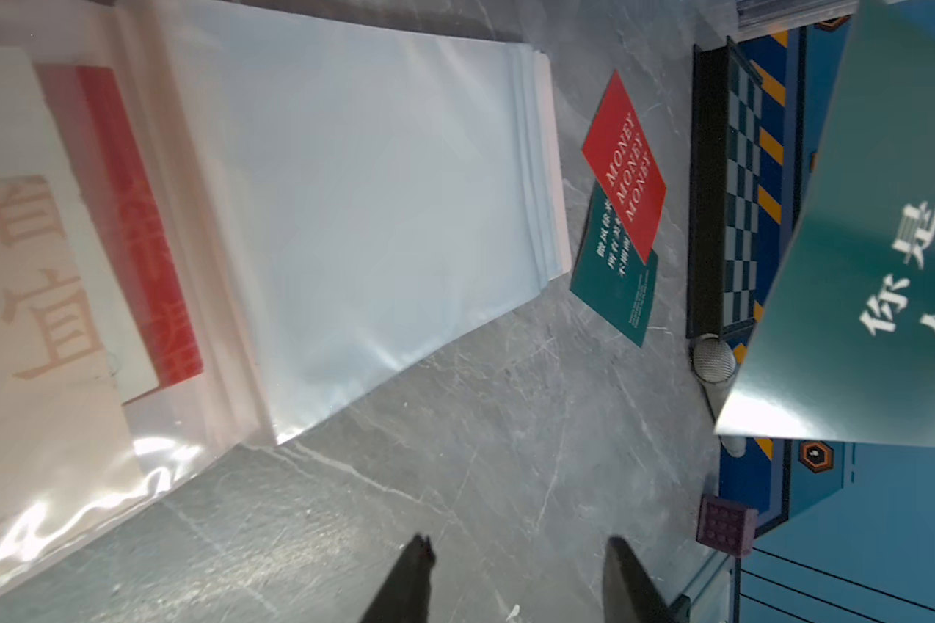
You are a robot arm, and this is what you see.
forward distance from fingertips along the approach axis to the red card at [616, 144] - 14 in.
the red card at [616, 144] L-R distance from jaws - Right 3 in.
